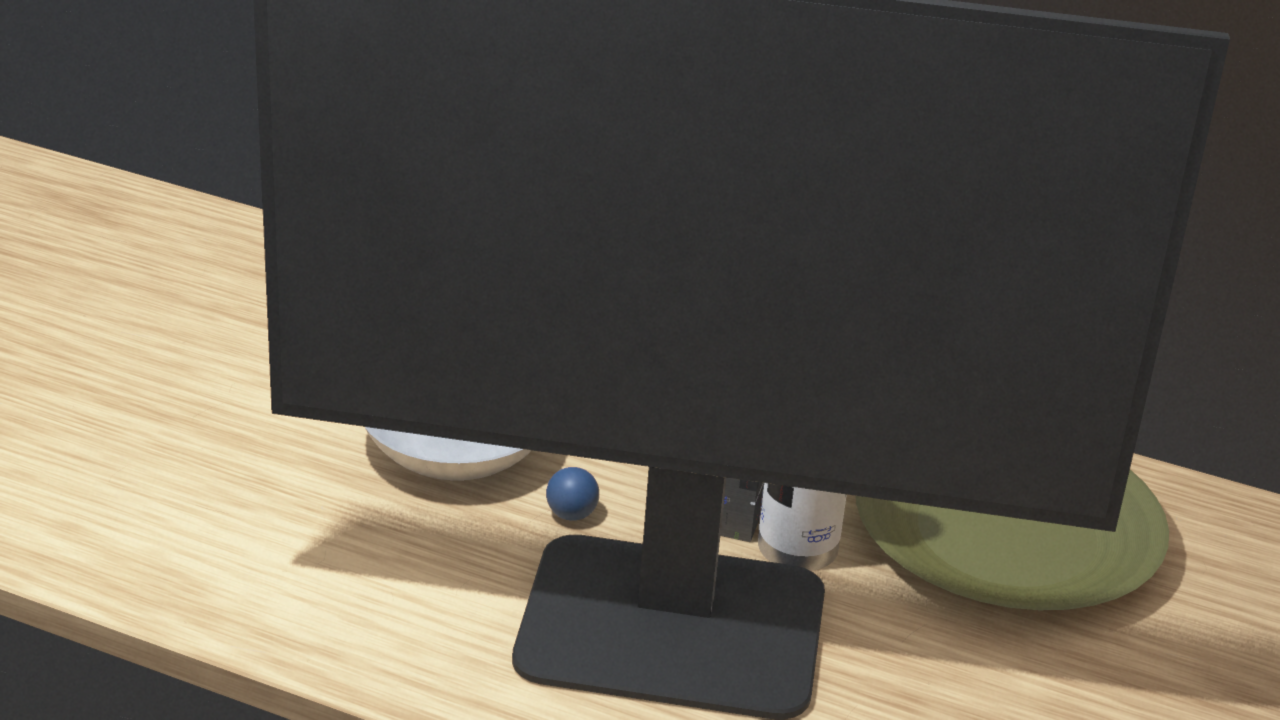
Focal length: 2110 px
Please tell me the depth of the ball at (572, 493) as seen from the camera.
1.66 metres
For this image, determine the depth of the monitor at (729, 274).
1.41 metres
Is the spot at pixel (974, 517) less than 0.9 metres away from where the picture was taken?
no
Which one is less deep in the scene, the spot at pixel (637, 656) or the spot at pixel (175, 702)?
the spot at pixel (637, 656)
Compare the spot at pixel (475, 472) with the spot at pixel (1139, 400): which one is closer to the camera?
the spot at pixel (1139, 400)
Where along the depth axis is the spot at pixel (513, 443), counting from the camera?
1.51 metres
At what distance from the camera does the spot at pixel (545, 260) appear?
1.42 metres
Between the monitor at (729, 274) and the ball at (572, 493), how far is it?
0.32 metres
